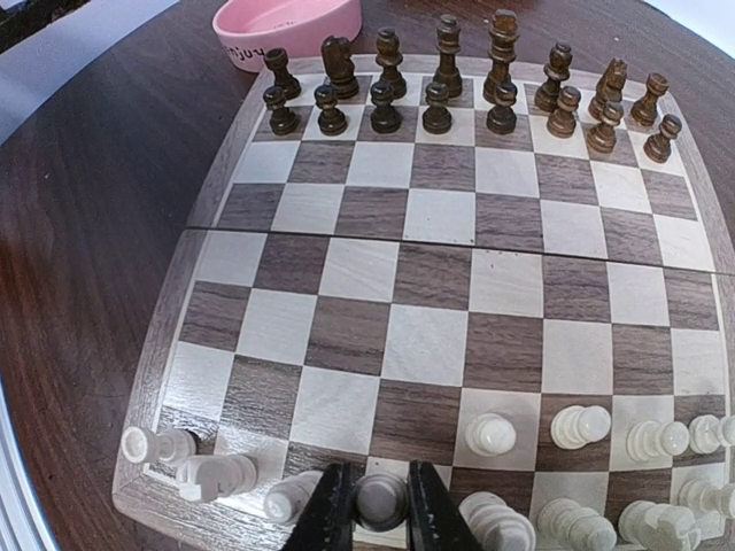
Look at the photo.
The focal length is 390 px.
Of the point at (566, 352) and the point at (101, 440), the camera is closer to the point at (566, 352).
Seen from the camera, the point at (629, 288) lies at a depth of 0.143 meters.
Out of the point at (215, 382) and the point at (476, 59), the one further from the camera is the point at (476, 59).
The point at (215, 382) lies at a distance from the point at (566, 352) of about 0.142 meters.
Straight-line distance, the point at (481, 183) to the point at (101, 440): 0.241 meters.
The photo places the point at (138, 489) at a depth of 0.130 meters.
